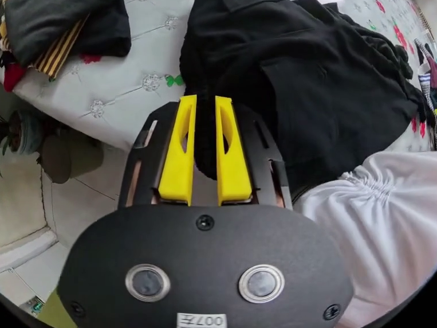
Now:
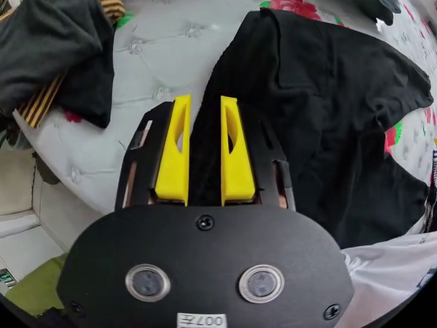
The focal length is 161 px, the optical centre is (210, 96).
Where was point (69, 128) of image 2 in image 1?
[88, 68]
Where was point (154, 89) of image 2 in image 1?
[166, 19]
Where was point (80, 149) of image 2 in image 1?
[102, 81]
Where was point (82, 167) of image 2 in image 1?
[105, 96]
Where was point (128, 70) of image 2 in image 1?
[140, 11]
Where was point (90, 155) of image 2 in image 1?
[113, 82]
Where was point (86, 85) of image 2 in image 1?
[106, 25]
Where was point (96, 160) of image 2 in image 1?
[120, 84]
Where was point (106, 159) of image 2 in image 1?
[130, 80]
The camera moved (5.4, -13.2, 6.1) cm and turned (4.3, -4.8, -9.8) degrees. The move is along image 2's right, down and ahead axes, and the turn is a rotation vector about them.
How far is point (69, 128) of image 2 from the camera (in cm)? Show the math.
Match in image 1: (88, 68)
Lens distortion: too large to triangulate
Estimated depth ≈ 22.7 cm
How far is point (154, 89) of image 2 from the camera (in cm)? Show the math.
Match in image 1: (166, 19)
Lens distortion: too large to triangulate
Estimated depth ≈ 25.7 cm
